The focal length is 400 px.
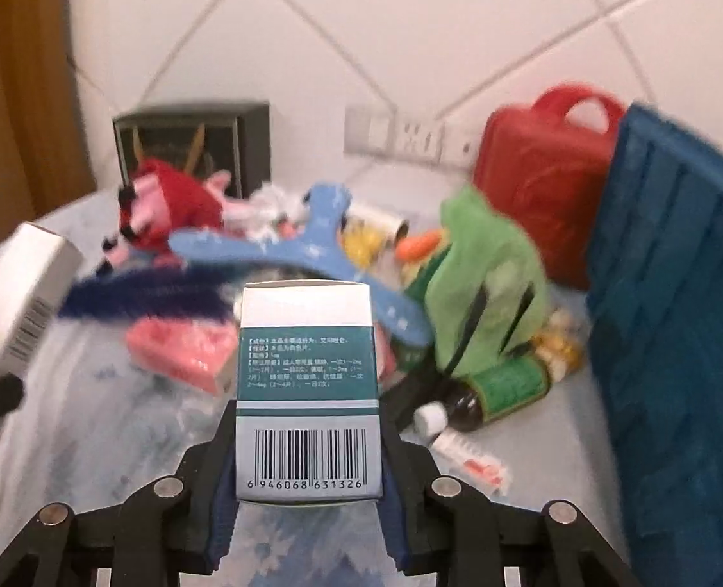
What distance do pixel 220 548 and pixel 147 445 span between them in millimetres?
265

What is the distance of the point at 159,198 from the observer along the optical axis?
378 millimetres

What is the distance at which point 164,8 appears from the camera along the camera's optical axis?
0.502m

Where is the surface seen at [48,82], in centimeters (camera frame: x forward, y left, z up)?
(51.2, 59.4, 43.0)

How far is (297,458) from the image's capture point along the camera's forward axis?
0.301 ft

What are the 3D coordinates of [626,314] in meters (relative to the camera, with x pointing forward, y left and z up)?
(0.270, -0.218, -0.015)

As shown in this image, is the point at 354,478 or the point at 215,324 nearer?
the point at 354,478

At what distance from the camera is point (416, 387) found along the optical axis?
13.02 inches

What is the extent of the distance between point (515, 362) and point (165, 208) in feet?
1.263

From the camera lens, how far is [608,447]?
30.6cm

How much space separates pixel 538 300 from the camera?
411 mm

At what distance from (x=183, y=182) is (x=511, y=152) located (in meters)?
0.393

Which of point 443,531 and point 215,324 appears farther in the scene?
point 215,324

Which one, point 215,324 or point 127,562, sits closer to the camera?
point 127,562

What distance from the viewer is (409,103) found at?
1.874 ft

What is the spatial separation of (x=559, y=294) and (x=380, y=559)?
0.418 metres

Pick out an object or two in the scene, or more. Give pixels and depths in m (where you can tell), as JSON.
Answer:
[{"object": "blue crate", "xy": [712, 359]}, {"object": "small white-and-teal medicine box", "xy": [304, 384], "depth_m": 0.103}, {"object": "red case", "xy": [545, 170], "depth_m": 0.444}, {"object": "silver box", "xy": [20, 294]}]

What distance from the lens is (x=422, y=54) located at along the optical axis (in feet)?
1.710
